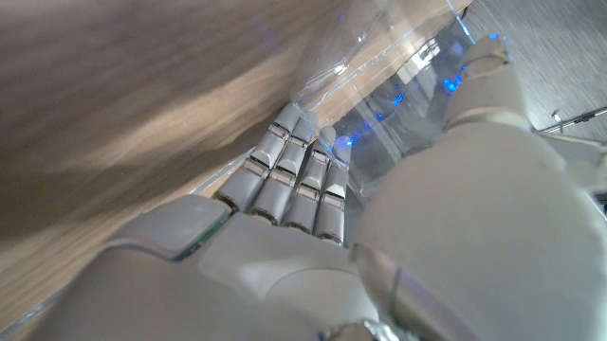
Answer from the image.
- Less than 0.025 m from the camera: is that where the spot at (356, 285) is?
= No
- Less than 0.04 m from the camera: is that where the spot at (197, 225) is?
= No
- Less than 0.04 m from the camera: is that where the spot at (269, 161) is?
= No
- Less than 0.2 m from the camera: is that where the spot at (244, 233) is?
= Yes
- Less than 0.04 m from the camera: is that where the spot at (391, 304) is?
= No
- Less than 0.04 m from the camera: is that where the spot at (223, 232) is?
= No
